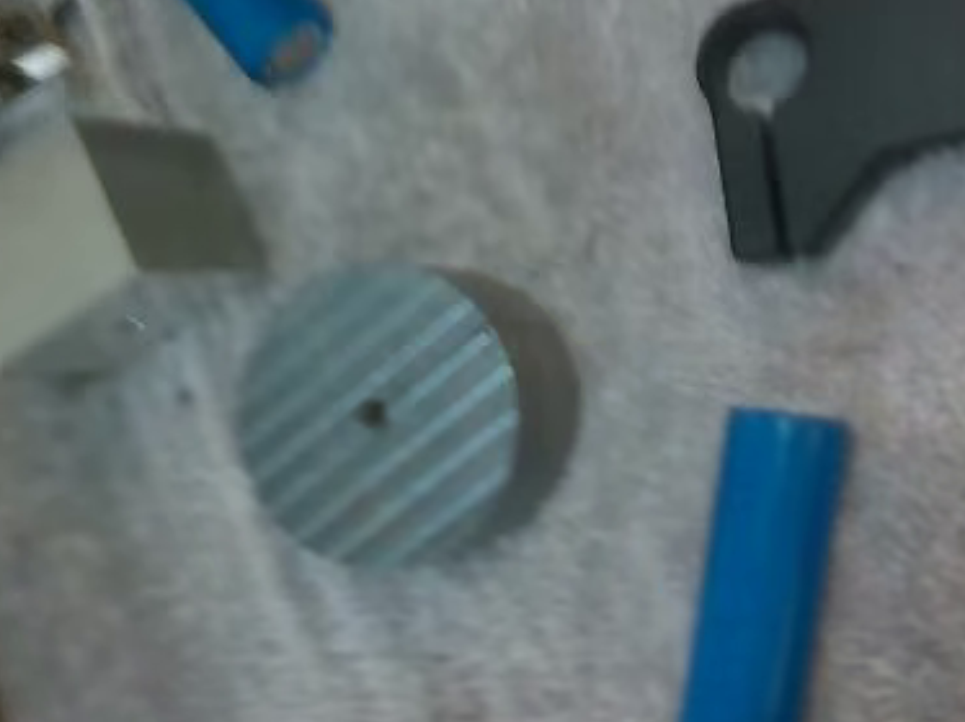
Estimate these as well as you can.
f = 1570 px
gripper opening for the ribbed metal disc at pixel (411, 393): 5cm
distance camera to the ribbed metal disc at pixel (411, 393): 24cm
